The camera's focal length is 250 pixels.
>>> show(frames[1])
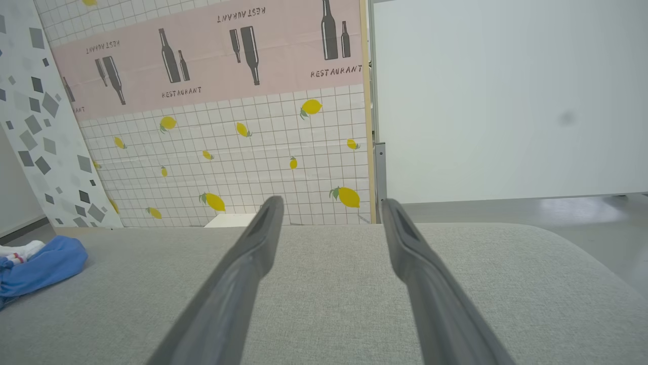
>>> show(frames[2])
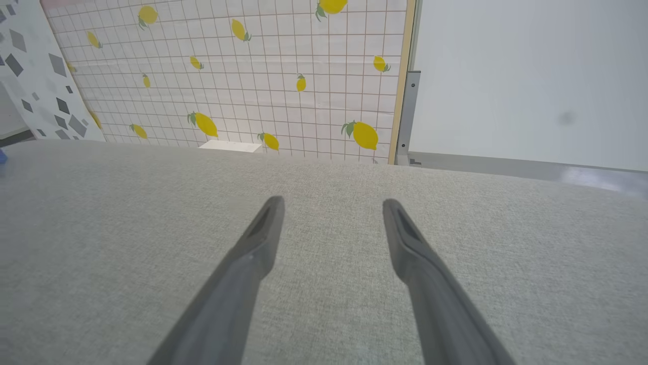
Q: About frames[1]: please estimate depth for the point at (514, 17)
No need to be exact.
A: Approximately 85 centimetres.
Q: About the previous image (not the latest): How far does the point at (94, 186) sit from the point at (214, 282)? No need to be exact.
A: Approximately 157 centimetres.
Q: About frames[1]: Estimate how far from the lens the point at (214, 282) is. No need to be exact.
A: Approximately 7 centimetres.
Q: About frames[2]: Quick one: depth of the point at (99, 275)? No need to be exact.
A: Approximately 17 centimetres.
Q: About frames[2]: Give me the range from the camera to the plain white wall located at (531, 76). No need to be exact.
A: Approximately 77 centimetres.
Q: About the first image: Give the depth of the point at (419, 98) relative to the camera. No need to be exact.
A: Approximately 99 centimetres.
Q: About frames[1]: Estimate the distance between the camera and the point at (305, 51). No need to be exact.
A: Approximately 83 centimetres.
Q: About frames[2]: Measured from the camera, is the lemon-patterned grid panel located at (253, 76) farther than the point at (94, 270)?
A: Yep.
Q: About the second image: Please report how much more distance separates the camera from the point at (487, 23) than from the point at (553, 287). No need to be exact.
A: Approximately 57 centimetres.
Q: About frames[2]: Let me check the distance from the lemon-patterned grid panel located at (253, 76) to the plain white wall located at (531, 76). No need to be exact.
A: Approximately 88 centimetres.
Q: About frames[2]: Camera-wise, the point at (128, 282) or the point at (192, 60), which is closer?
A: The point at (128, 282).
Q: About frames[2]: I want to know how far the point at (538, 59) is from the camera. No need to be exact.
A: Approximately 74 centimetres.
